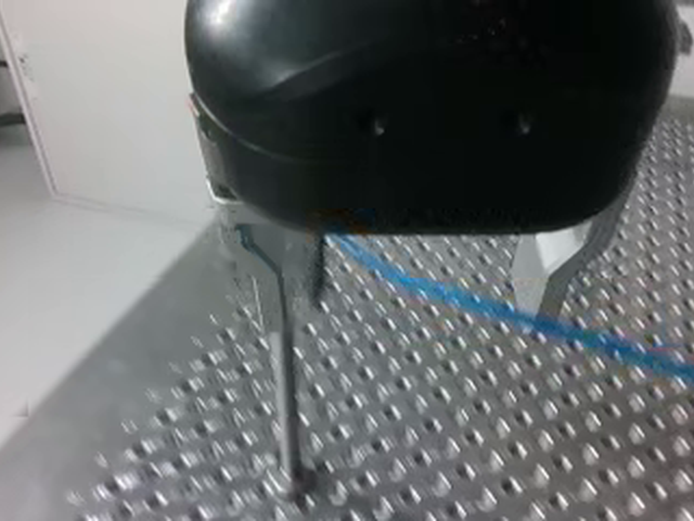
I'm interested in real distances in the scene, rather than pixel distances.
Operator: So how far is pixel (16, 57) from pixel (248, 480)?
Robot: 1.5 metres or so.
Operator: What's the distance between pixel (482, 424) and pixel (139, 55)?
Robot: Somewhere around 1.3 metres.
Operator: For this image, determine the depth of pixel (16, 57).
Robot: It's about 1.5 metres away.
